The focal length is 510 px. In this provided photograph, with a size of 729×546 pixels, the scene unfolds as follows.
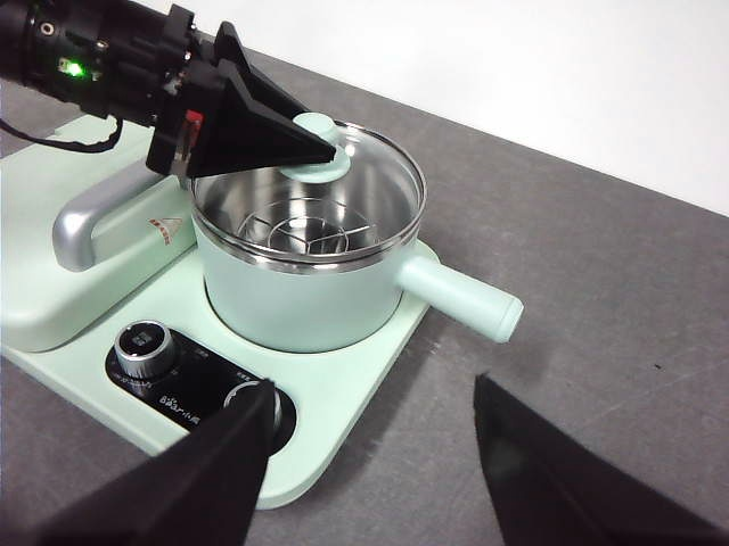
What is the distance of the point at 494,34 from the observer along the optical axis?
64.7cm

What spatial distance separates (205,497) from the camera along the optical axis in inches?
3.27

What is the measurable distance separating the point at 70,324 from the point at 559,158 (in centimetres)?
59.7

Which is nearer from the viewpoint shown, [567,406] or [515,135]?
[567,406]

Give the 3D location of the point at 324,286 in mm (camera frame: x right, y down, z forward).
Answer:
(-30, 9, 308)

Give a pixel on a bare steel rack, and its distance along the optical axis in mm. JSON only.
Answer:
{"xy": [297, 234], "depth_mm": 389}

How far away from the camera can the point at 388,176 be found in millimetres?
379

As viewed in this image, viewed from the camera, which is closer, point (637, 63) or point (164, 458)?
point (164, 458)

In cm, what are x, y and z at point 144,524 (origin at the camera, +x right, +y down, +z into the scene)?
(-3.0, 3.3, 6.8)

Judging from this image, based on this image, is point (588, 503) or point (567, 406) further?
point (567, 406)

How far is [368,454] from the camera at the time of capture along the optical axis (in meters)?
0.367

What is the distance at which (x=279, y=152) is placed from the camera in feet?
0.995

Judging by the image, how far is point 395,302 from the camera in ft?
1.232

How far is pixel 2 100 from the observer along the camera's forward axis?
62.7cm

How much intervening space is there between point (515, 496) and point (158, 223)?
0.348m

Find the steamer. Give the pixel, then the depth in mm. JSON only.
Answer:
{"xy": [309, 291], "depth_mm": 309}

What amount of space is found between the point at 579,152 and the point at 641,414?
38.4 centimetres

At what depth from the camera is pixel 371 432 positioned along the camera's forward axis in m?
0.378
